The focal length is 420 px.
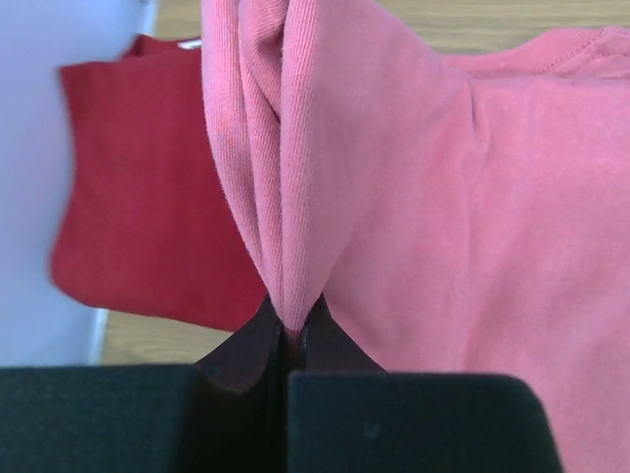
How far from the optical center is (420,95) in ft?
0.635

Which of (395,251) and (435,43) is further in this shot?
(435,43)

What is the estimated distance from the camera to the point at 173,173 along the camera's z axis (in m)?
0.289

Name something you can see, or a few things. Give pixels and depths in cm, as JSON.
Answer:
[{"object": "salmon-pink shirt", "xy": [483, 193], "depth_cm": 20.7}]

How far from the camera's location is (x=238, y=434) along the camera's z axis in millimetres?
50

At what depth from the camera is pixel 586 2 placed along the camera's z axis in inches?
8.37

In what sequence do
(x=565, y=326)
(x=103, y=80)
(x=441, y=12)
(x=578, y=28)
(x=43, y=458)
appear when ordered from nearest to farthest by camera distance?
(x=43, y=458) < (x=565, y=326) < (x=578, y=28) < (x=441, y=12) < (x=103, y=80)

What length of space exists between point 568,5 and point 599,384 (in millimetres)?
191

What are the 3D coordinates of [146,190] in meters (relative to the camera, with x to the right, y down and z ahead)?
(-0.121, -0.033, 0.298)

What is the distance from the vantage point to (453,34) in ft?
0.784

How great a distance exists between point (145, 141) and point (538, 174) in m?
0.256

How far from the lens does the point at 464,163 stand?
0.680 ft

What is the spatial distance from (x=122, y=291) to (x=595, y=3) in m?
0.339

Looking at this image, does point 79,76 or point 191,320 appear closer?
point 191,320

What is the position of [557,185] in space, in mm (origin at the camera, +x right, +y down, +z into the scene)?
(116, -24, 197)

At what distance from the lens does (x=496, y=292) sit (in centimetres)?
20.2

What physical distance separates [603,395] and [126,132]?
0.333 meters

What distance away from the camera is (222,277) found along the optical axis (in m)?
0.269
